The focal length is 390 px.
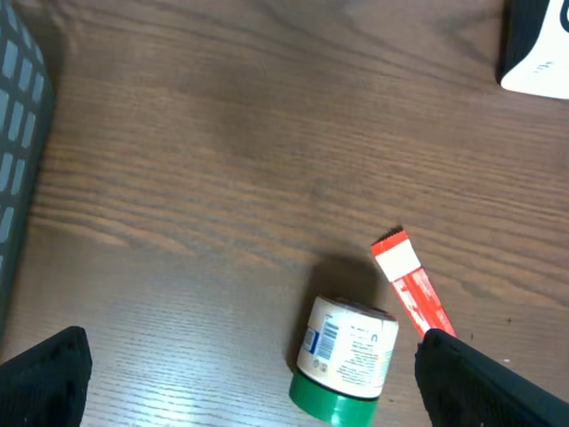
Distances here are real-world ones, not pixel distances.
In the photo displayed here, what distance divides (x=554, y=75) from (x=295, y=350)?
0.328 metres

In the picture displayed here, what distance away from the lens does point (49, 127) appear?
32.1cm

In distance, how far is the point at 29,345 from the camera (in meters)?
0.306

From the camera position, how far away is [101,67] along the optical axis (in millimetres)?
332

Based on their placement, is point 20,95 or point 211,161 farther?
point 211,161

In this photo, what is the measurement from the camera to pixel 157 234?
328mm

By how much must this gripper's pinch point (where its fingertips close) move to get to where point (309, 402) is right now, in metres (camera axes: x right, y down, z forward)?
(0.027, 0.103, 0.186)

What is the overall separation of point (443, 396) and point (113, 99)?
339 mm

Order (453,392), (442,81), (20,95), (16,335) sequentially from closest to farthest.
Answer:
(453,392) < (20,95) < (16,335) < (442,81)

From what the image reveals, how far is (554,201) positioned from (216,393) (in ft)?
1.167

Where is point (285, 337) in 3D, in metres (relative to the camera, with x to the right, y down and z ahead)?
(0.000, 0.108, 0.337)

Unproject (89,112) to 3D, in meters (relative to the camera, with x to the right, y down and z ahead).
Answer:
(-0.173, -0.090, 0.327)

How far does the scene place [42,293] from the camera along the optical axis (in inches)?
12.22

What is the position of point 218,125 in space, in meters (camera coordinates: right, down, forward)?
(-0.060, -0.079, 0.343)

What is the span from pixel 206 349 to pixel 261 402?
6.6 centimetres

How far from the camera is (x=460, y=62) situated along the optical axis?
379 mm

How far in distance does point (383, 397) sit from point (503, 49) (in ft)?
1.130

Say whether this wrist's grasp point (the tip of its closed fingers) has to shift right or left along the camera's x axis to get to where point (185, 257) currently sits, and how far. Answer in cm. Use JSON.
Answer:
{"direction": "left", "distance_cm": 7.7}

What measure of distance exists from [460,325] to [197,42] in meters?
0.350

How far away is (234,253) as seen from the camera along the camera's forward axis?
1.102 ft

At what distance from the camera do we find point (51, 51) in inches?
12.86

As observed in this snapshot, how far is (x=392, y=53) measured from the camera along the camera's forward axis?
371 mm

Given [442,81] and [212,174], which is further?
[442,81]

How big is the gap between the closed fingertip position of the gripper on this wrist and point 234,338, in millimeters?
250

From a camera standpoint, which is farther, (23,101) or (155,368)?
(155,368)

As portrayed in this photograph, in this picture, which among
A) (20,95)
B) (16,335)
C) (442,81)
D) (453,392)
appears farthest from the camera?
(442,81)

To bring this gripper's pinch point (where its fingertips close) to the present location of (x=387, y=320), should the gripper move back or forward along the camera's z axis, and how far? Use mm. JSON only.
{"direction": "forward", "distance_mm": 190}
